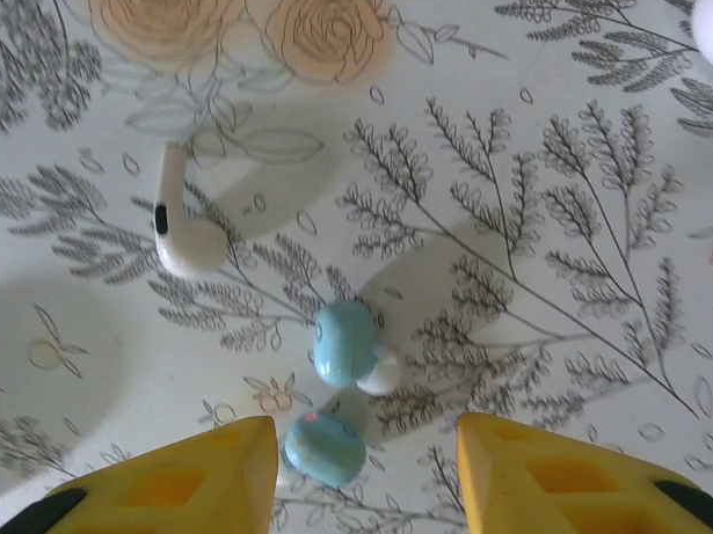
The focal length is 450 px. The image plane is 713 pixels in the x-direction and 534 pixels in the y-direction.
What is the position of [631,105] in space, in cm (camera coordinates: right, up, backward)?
(7.0, 4.1, -11.3)

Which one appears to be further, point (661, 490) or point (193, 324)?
point (193, 324)

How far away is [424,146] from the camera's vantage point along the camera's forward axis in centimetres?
11.5

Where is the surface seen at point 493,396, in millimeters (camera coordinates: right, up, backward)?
(38, -36, -124)

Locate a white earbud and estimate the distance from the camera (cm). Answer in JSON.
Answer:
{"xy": [186, 224], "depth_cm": 10.9}

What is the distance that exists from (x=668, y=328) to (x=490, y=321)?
4.9 cm

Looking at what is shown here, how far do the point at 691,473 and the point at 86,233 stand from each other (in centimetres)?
18.0

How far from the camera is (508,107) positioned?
0.113 m

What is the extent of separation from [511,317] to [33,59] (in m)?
0.140

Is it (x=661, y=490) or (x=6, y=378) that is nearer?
(x=661, y=490)

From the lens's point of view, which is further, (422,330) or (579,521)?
(422,330)

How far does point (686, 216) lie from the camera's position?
11.6cm

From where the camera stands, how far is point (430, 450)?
0.415 ft

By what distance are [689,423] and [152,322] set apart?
15.1 cm

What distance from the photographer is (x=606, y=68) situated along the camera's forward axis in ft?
0.366

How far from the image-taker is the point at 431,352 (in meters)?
0.123

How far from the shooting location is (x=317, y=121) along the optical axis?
11.5cm

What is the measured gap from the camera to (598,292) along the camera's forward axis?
0.119 meters
